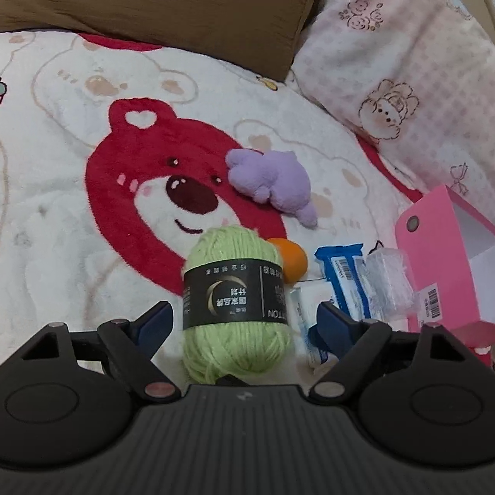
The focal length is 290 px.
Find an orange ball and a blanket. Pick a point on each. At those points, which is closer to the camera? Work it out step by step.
Orange ball: pixel (292, 259), depth ≈ 25.9 cm
Blanket: pixel (27, 186), depth ≈ 20.1 cm
Compare the depths: 20.1 < 25.9
Closer: blanket
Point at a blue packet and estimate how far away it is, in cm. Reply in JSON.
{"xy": [346, 279], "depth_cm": 28.4}
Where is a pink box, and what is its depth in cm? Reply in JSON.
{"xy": [464, 267], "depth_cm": 26.6}
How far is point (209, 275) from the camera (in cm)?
18.9
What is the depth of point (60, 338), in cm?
7.6
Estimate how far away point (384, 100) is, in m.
0.417
